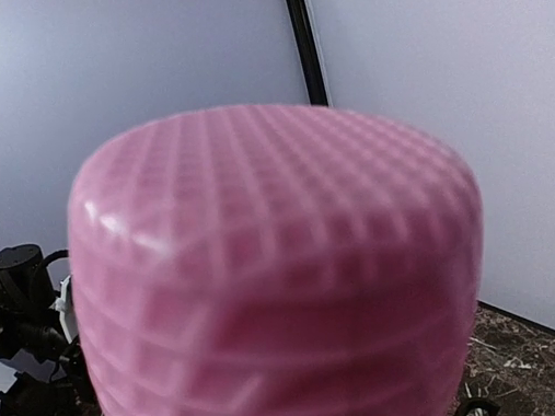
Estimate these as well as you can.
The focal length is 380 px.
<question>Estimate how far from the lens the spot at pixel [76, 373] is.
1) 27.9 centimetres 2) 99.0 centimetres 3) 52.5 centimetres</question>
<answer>1</answer>
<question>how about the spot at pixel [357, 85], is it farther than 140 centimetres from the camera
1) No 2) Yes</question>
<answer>1</answer>
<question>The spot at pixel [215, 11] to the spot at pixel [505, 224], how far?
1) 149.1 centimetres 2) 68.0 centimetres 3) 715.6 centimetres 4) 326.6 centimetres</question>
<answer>2</answer>
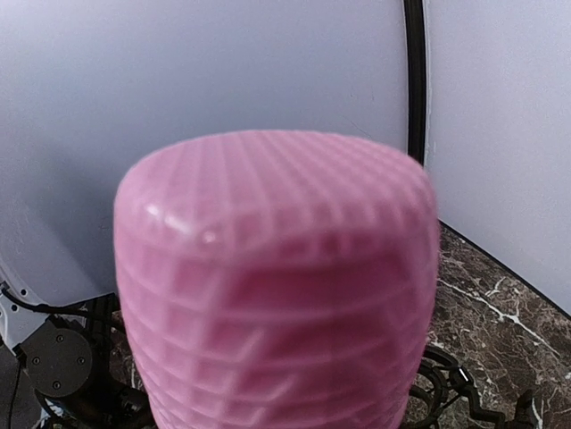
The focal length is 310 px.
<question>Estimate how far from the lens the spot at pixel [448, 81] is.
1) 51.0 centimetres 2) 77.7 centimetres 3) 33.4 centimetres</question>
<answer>1</answer>
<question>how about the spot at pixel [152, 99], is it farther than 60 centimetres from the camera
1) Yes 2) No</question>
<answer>2</answer>
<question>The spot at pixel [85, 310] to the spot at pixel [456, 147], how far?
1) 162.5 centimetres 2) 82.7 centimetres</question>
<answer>2</answer>
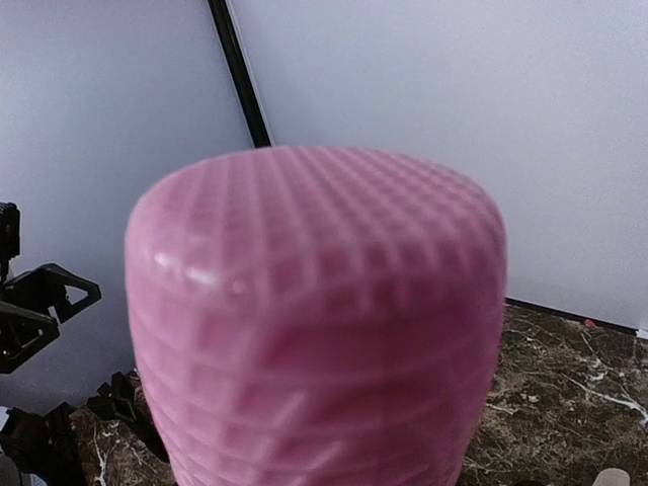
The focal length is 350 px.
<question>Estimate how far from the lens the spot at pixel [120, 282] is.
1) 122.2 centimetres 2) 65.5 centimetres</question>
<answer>2</answer>
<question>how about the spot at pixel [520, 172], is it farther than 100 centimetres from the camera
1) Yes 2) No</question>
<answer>2</answer>
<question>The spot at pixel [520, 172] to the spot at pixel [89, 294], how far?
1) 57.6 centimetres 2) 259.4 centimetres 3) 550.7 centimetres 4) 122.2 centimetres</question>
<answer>1</answer>
